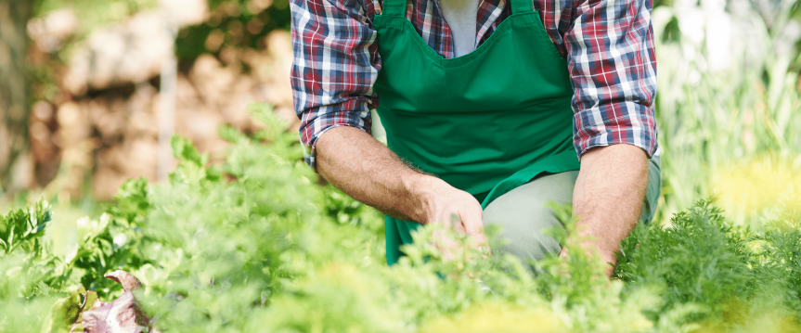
The camera sees the gray trousers at (539, 218) at a depth of 1.19 metres.
Tip to tip, the shirt cuff at (616, 129) measures about 0.14 metres.
